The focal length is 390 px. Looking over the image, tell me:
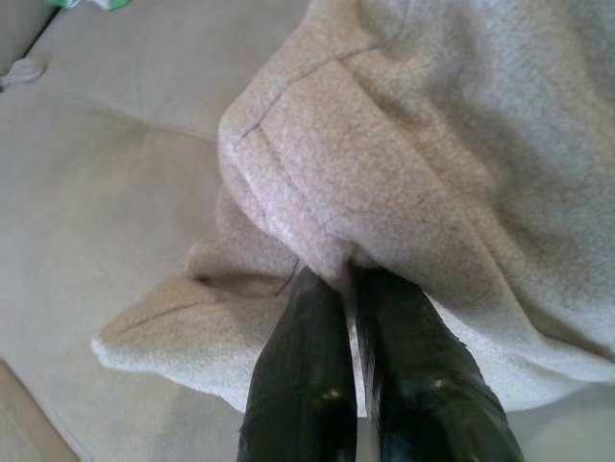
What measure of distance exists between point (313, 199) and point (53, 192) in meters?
0.46

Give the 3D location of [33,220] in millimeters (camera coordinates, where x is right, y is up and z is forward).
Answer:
(-301, 17, 422)

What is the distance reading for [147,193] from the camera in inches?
14.24

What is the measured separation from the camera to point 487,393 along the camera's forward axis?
63mm

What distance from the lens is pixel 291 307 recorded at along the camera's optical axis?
0.07 m

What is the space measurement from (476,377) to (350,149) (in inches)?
1.69

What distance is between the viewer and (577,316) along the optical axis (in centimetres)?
8.8

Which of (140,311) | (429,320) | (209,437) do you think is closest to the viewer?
(429,320)

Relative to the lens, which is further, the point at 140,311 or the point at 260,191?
the point at 140,311

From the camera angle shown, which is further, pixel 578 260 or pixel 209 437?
pixel 209 437

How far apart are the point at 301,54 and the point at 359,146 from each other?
0.077 ft

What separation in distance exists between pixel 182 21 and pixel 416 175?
1.522ft

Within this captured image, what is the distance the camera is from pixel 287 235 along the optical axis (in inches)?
2.97

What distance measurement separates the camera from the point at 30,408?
341 mm

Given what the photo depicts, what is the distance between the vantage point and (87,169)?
1.356ft

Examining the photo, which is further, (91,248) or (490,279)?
(91,248)

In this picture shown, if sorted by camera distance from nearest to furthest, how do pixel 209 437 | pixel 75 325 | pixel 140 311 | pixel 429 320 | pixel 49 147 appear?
pixel 429 320, pixel 140 311, pixel 209 437, pixel 75 325, pixel 49 147

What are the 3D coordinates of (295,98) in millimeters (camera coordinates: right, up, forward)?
(-2, 25, 70)

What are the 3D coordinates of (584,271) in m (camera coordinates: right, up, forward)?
(0.058, -0.007, 0.081)

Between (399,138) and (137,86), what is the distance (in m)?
0.44

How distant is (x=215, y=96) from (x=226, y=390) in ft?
1.05

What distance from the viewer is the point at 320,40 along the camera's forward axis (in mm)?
75

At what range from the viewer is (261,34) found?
14.64 inches
